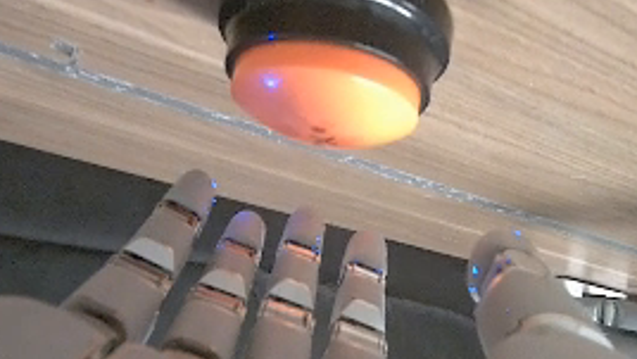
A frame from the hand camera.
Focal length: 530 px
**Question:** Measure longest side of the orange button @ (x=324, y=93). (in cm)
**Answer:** Approx. 6.3 cm.

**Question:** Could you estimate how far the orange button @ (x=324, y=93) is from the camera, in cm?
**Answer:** Approx. 17.4 cm.

